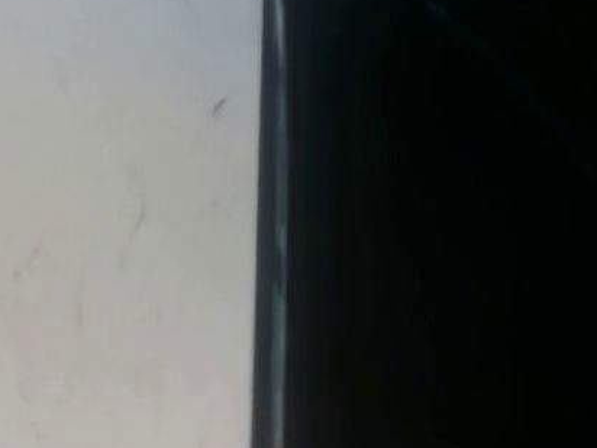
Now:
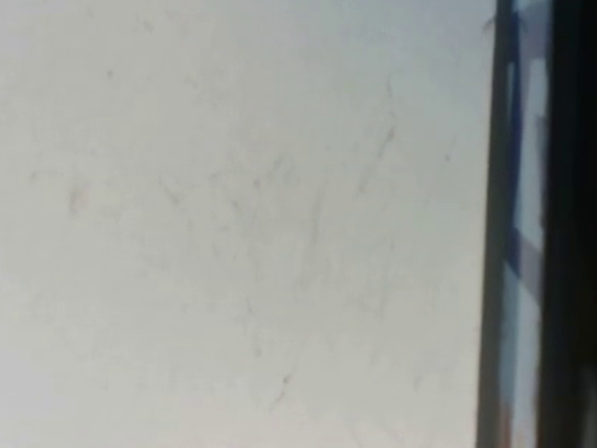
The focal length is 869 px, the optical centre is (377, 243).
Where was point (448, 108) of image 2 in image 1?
[194, 182]
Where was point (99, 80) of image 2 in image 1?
out of view
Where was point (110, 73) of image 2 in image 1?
out of view
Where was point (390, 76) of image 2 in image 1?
[135, 158]
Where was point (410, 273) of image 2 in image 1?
[179, 339]
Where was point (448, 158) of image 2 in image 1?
[201, 228]
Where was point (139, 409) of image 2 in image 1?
out of view
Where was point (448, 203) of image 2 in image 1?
[207, 270]
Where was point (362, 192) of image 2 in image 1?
[122, 269]
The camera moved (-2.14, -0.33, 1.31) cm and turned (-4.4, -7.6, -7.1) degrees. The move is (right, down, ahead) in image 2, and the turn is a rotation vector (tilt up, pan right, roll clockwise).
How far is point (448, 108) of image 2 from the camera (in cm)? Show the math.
Match in image 1: (194, 182)
Lens distortion: small
Corrected for the turn = (194, 182) rotated by (4.4, 7.6, 7.1) degrees = (323, 101)
Parallax in x = 323 − 448 = -125 px
Pixels from centre = 323 − 377 = -54 px
Depth = (focal length × move right − pixels from centre × move ahead) ÷ parallax = (869 × (-2.14) − (-54) × 1.31) ÷ (-125) = (-1859.66 − (-70.74)) ÷ (-125) = -1788.92 ÷ (-125) = 14.3 cm
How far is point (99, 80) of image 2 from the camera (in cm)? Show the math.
Match in image 1: out of view, so can't triangulate
Estimated depth ≈ 14.4 cm
